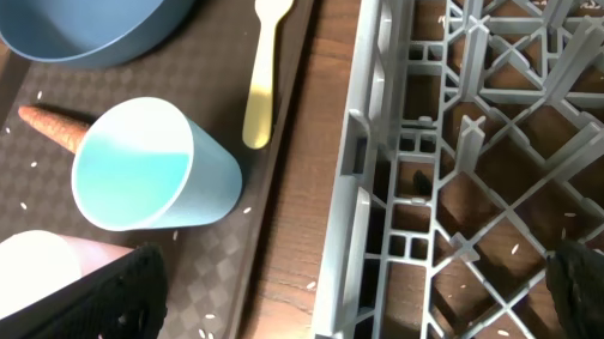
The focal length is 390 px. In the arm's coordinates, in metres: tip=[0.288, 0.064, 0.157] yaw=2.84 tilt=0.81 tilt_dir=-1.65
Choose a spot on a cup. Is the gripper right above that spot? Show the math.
Cup: at (151, 177)
Where the gripper would land: (408, 277)
Offset right in the image ~ -0.165 m
Offset up in the image ~ 0.061 m
Image right, in the arm's axes = (cos(yaw), sin(yaw)) = (cos(2.84), sin(2.84)) = (-0.955, 0.297)
Image up, in the arm's axes = (-sin(yaw), cos(yaw)) = (-0.297, -0.955)
Move = offset right * image right + offset up * image up = -0.165 * (-0.955, 0.297) + 0.061 * (-0.297, -0.955) = (0.139, -0.107) m
Target = tip + move = (0.288, 0.064) + (0.139, -0.107) = (0.427, -0.043) m
Distance to move = sqrt(0.139**2 + (-0.107)**2) = 0.175 m
Lined up (within 0.02 m)? 0.175 >= 0.02, so no
